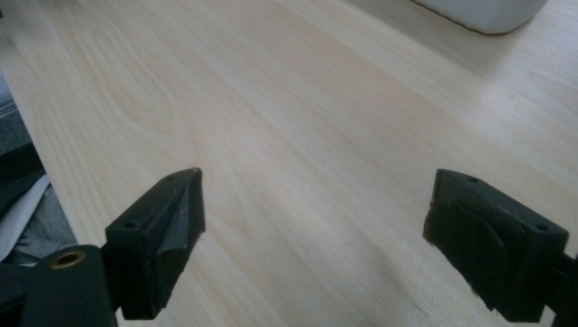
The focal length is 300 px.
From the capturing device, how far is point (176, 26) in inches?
8.56

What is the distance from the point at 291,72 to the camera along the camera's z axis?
0.618 ft

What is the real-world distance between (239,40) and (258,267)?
15.5 centimetres

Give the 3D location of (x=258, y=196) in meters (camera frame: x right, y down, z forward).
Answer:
(-0.015, 0.016, 0.144)

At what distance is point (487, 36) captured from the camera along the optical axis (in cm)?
20.1

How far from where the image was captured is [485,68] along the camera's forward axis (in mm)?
185

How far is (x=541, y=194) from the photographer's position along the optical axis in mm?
140

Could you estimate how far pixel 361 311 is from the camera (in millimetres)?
117

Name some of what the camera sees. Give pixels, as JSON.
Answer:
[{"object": "holder", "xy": [483, 11]}]

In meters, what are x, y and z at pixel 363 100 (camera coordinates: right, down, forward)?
(0.044, -0.037, 0.174)

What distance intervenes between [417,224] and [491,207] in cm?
6.6

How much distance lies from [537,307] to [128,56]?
238 mm

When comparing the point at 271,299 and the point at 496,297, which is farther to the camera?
the point at 271,299

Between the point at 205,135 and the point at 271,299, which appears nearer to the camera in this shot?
the point at 271,299

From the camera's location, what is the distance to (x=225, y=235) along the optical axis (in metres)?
0.134

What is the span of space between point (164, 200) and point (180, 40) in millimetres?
172

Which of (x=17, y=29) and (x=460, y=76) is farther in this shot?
(x=17, y=29)

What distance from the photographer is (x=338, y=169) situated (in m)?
0.150
